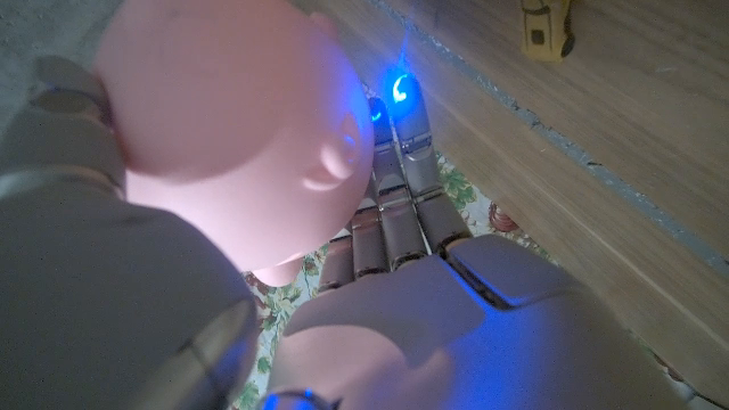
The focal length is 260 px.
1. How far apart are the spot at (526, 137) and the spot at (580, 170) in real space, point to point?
5.7 cm
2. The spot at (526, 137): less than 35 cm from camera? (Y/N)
Y
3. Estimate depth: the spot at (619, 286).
34.2 cm
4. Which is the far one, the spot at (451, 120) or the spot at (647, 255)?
The spot at (451, 120)
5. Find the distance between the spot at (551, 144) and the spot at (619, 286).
23.8 cm
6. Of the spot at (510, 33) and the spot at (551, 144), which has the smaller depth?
The spot at (510, 33)
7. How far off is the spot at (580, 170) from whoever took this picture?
24.8 cm
